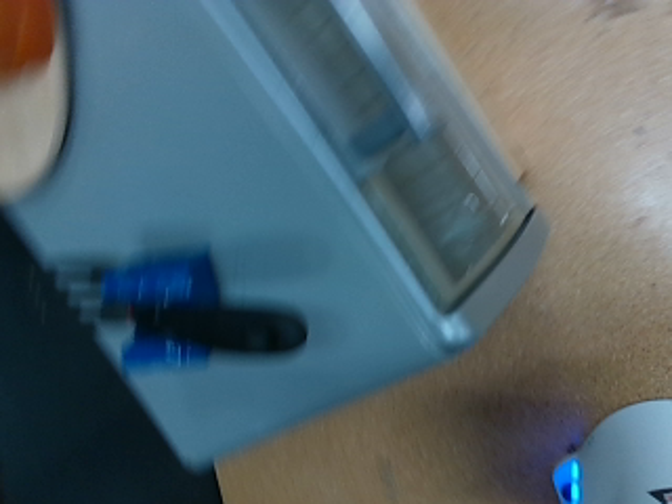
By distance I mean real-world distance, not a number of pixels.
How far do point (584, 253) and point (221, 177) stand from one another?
12.47 inches

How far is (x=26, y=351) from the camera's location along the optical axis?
0.52 meters

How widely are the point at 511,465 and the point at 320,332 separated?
1.116 feet

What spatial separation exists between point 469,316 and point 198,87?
0.17 m

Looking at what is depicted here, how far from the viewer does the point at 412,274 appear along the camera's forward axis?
300mm

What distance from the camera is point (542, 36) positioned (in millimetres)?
475

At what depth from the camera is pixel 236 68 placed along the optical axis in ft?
0.96

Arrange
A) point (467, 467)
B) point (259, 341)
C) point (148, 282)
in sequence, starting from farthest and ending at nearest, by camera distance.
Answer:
1. point (467, 467)
2. point (148, 282)
3. point (259, 341)

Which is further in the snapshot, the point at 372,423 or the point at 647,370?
the point at 372,423

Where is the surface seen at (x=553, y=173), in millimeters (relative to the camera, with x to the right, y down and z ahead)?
(159, -60, 498)

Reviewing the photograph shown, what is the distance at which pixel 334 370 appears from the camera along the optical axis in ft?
1.06

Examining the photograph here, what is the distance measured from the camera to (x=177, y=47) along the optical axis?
0.982 ft

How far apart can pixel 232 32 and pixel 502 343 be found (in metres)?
0.36

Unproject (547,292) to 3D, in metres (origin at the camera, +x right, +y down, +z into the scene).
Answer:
(0.163, 0.034, 0.526)

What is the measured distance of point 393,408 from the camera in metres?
0.61

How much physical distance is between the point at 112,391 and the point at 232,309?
1.274 ft

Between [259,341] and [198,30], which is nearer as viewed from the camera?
[259,341]

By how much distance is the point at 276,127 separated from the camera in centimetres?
29.7

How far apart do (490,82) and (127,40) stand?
0.943 feet

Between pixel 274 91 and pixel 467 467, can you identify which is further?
pixel 467 467

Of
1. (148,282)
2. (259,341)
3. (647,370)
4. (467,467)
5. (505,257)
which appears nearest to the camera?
(259,341)

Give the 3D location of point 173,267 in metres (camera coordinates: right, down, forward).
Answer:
(-0.080, 0.008, 0.295)

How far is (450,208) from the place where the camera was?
1.321 feet
